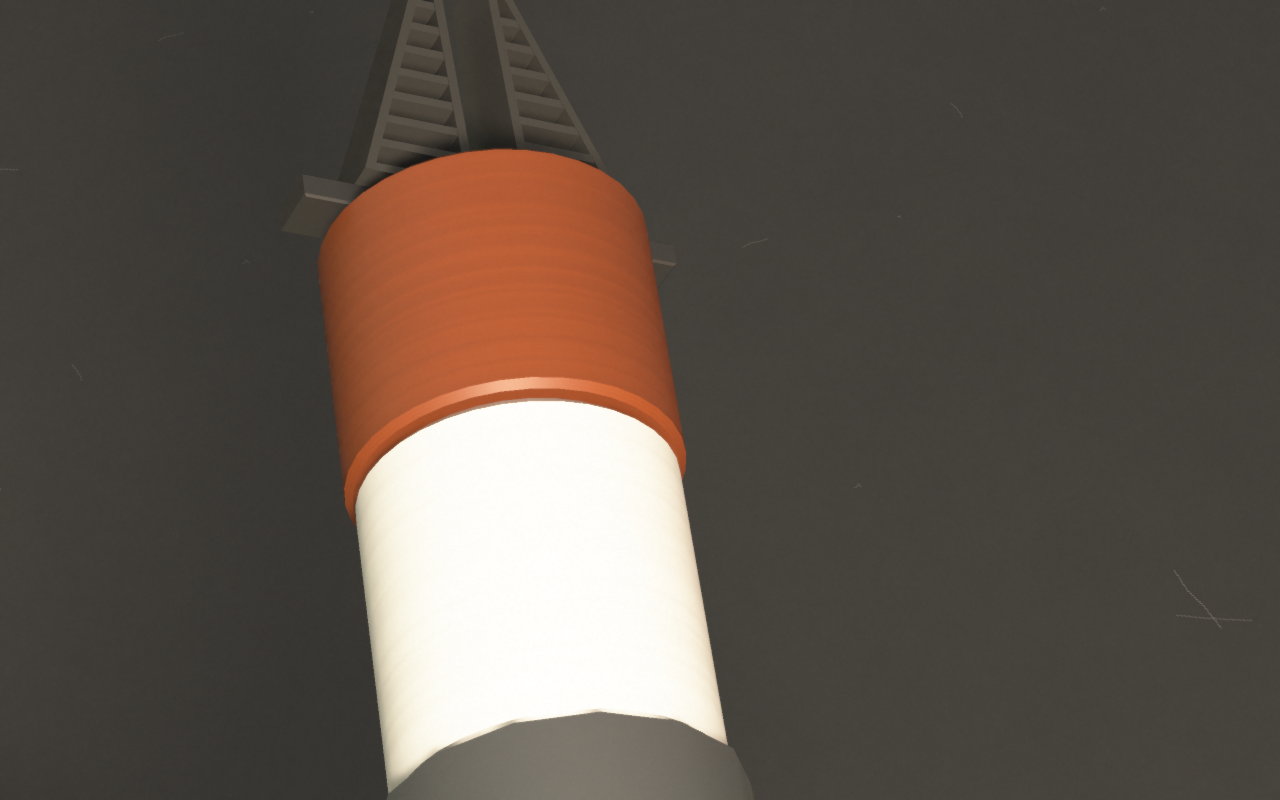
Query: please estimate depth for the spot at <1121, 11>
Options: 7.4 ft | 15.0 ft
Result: 7.4 ft
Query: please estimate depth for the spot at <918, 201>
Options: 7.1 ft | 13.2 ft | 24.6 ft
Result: 7.1 ft
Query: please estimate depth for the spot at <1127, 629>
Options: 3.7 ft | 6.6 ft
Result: 6.6 ft
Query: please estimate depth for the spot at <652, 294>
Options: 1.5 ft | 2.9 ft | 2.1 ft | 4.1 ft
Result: 2.9 ft
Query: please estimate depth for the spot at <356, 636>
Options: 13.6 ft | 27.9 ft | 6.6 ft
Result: 6.6 ft
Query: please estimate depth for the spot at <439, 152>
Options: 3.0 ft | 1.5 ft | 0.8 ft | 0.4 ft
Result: 3.0 ft
